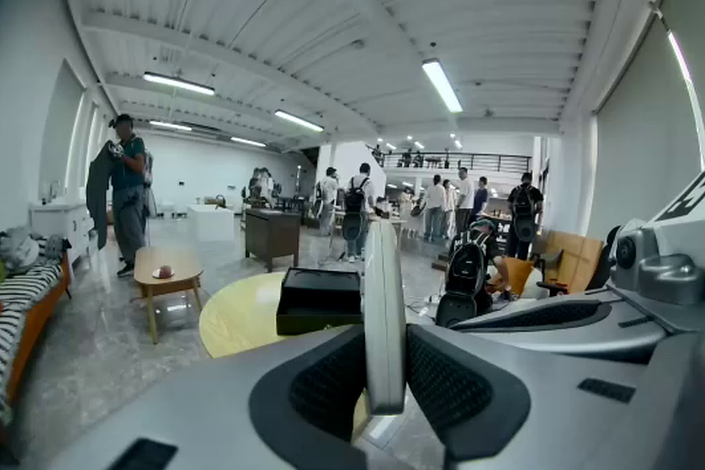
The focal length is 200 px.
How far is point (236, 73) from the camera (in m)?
2.213
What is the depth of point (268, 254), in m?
2.371
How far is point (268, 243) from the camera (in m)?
2.355
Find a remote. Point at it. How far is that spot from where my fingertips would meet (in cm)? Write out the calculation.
Where the fingertips would meet: pixel (397, 323), depth ≈ 11.0 cm
Remote: pixel (383, 313), depth ≈ 10.2 cm
Forward = object depth − fingertip depth = 10.2 − 11.0 = -0.8 cm
Right of the fingertips ≈ -0.8 cm
Down from the fingertips ≈ -0.9 cm
Total distance = √(forward² + right² + down²) = √((-0.8)² + (-0.8)² + (-0.9)²) = 1.4 cm
